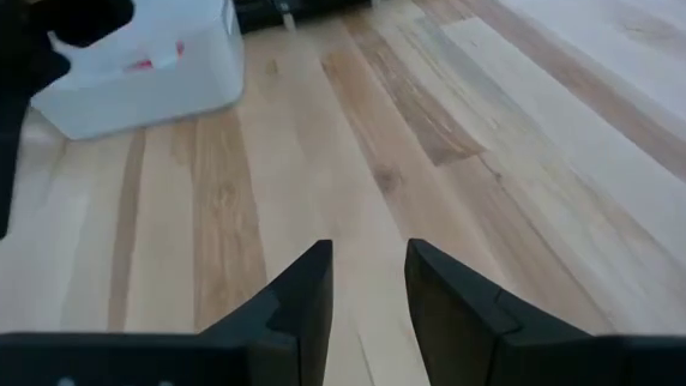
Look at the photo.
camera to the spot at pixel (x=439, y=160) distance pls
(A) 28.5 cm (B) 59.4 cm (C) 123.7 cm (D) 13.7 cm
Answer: (A) 28.5 cm
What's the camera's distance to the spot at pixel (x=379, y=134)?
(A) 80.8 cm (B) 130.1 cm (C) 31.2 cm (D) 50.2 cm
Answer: (C) 31.2 cm
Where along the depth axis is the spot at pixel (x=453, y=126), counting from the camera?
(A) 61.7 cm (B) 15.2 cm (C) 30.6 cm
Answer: (C) 30.6 cm
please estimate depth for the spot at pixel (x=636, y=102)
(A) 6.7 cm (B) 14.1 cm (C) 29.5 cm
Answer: (C) 29.5 cm
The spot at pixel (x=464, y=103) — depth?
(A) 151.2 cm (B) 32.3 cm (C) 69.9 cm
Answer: (B) 32.3 cm
